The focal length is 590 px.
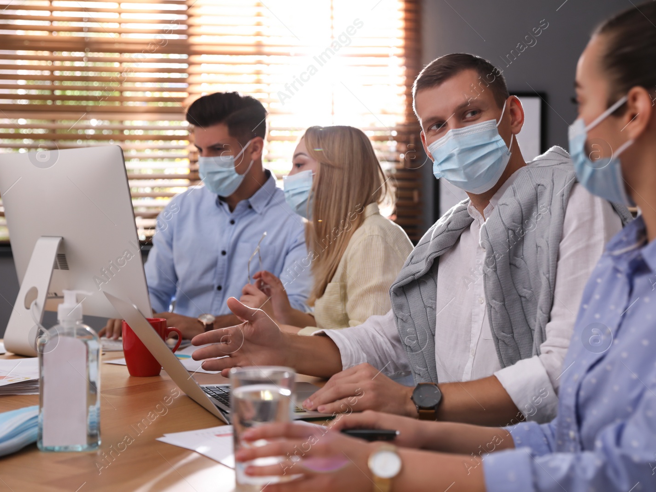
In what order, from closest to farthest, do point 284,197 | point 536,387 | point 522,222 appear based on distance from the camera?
point 536,387
point 522,222
point 284,197

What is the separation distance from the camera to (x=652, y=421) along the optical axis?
0.58 metres

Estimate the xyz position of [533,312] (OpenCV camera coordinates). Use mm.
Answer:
(398, 129, 1150)

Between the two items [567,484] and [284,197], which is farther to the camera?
[284,197]

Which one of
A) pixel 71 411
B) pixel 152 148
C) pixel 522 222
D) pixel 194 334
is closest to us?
pixel 71 411

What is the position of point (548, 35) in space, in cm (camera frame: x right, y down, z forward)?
(121, -116, 326)

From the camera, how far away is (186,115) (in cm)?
306

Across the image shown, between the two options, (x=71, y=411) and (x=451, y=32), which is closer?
(x=71, y=411)

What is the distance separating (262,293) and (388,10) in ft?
6.94

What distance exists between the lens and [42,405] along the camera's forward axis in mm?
771

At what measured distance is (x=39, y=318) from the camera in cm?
141

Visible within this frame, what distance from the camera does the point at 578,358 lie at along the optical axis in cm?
77

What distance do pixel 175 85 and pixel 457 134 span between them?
217cm

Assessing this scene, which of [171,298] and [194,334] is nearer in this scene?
[194,334]

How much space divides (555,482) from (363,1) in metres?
3.07

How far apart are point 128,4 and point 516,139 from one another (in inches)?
97.4

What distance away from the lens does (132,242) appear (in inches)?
49.1

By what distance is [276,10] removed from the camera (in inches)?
124

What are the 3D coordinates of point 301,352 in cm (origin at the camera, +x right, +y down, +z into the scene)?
(-6, 22, 124)

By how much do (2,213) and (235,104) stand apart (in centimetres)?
148

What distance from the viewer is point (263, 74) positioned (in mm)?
3131

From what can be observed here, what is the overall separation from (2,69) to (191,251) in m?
1.55

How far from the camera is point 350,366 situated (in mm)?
1281
